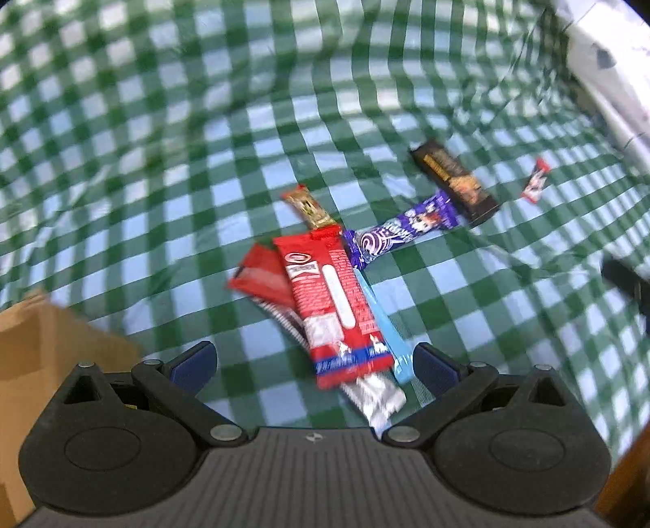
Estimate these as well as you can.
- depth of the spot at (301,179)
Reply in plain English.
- The z-distance from the camera to the spot at (301,179) is 313mm.
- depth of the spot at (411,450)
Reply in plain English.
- The z-distance from the camera to the spot at (411,450) is 52mm.
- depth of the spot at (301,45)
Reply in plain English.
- The z-distance from the camera to the spot at (301,45) is 299mm.
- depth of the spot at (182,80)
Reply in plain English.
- The z-distance from the camera to the spot at (182,80) is 295mm.
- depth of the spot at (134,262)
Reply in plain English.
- The z-distance from the camera to the spot at (134,262) is 282mm.
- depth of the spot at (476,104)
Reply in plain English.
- The z-distance from the camera to the spot at (476,104) is 371mm.
